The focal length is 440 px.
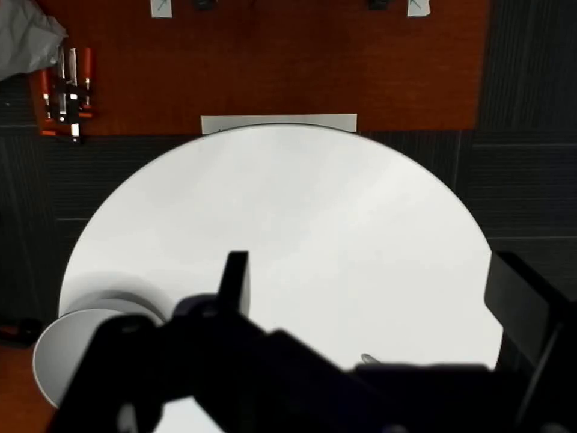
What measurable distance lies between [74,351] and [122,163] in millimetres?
755

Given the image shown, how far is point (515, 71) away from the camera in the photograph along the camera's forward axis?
118.0 cm

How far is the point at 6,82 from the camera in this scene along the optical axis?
3.800 ft

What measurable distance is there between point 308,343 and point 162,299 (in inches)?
8.20

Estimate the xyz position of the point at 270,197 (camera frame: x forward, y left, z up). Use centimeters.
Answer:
(53.9, 2.3, 2.3)

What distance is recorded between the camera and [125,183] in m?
0.512

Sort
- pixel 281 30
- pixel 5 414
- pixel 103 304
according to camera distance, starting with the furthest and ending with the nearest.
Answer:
pixel 5 414 > pixel 281 30 > pixel 103 304

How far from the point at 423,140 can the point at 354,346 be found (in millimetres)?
778

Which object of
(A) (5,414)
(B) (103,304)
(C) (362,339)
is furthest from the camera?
(A) (5,414)

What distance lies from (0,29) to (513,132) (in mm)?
1289

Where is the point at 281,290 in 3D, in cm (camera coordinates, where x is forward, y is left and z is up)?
(58.6, 0.9, -9.8)

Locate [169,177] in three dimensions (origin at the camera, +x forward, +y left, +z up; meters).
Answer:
(0.515, 0.140, 0.046)

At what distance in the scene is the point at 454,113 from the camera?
1211 millimetres

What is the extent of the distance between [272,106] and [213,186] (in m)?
0.709

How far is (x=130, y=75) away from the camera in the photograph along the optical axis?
1144 mm

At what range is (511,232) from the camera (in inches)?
52.07

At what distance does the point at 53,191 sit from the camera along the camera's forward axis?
125.2cm

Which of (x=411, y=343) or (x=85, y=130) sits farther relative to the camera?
(x=85, y=130)

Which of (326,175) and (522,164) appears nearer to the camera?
(326,175)

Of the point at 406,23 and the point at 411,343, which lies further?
the point at 406,23

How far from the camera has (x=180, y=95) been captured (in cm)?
116.5

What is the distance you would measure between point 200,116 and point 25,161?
0.511 meters

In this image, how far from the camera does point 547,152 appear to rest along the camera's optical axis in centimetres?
125.3
